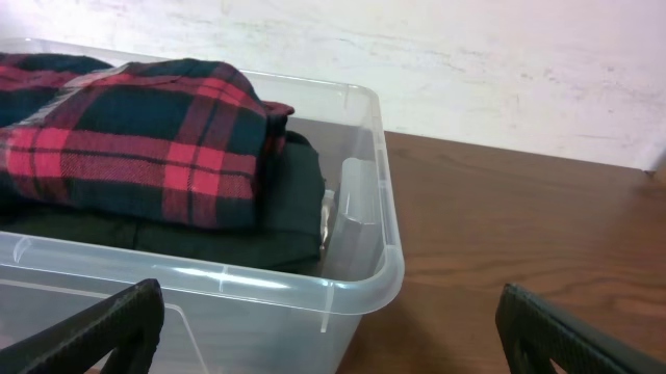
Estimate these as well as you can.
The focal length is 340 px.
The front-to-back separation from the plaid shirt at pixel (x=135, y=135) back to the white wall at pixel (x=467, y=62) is 37 cm.
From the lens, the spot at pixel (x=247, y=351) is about 18 cm away.
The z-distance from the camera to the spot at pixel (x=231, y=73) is 26 cm.
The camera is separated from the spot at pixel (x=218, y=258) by 20 cm.
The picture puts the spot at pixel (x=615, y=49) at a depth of 53 cm.
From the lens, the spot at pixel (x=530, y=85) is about 56 cm away.
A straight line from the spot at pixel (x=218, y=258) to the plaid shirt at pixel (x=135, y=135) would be 8 cm long.
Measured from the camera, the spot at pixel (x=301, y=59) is 57 cm away.
